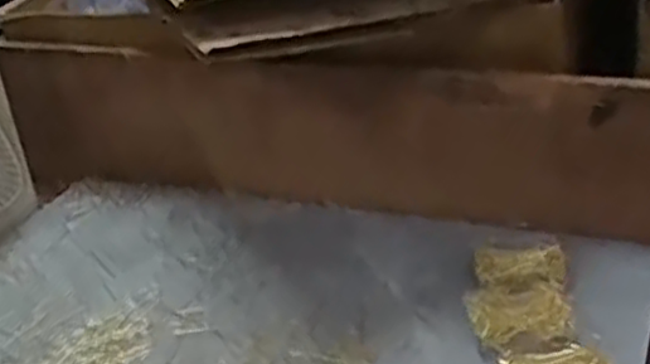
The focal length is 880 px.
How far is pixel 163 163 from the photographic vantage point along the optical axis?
998mm

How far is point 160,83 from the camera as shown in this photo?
3.016 feet

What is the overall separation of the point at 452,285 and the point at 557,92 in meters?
0.178

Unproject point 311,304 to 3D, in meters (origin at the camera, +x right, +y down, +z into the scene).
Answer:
(-0.011, 0.101, 0.720)

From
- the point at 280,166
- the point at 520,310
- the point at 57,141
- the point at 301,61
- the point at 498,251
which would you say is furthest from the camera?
the point at 57,141

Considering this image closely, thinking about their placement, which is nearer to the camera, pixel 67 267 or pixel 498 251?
pixel 498 251

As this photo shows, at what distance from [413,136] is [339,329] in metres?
0.218

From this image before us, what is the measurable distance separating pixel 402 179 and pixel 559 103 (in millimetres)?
203

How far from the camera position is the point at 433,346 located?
649mm

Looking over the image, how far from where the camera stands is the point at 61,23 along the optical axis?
3.117 ft

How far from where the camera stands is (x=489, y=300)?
667 millimetres

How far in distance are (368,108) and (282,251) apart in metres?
0.156

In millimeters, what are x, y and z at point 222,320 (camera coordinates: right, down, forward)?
(-84, 114, 717)

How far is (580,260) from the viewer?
0.724 metres

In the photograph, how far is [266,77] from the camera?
2.796 ft

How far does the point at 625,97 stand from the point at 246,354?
1.176 feet

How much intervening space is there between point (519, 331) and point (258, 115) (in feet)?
1.241

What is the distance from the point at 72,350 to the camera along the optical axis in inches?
27.07

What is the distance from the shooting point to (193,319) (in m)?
0.722

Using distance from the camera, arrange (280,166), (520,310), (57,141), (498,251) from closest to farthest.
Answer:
(520,310) < (498,251) < (280,166) < (57,141)

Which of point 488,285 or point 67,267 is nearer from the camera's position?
point 488,285

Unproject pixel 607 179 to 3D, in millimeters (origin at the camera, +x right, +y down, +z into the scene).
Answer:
(246, -2, 756)

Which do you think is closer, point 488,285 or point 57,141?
point 488,285
